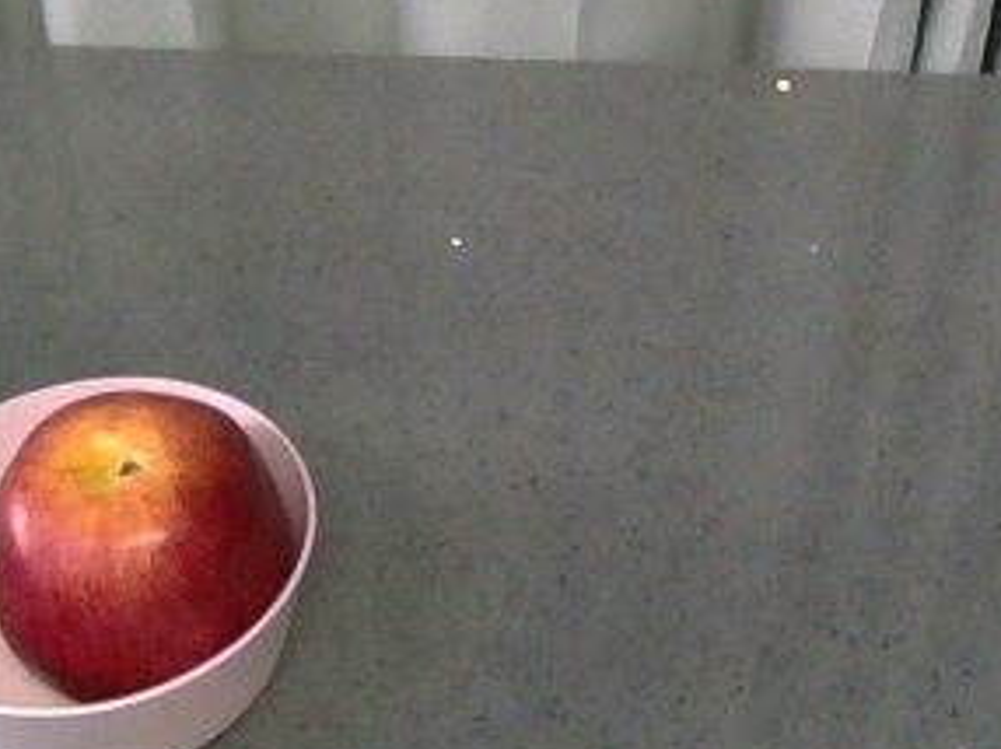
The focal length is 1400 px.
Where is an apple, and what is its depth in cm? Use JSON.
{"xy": [141, 533], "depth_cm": 34.0}
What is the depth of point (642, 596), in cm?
41.1
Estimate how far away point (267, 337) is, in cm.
51.6
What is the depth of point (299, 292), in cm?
54.0
